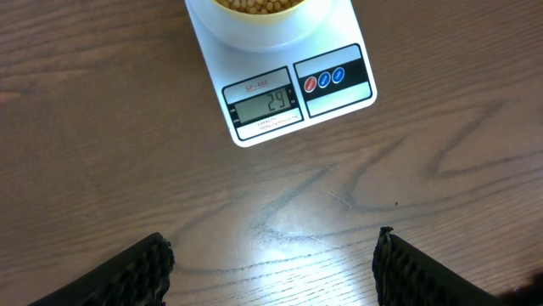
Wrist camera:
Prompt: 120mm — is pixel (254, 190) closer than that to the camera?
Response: No.

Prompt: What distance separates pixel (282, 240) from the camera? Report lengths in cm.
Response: 29.2cm.

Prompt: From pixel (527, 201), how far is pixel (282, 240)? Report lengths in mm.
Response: 266mm.

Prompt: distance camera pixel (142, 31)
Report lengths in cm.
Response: 28.4cm.

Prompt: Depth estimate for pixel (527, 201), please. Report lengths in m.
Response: 0.292m.

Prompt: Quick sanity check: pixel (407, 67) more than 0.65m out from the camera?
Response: No.

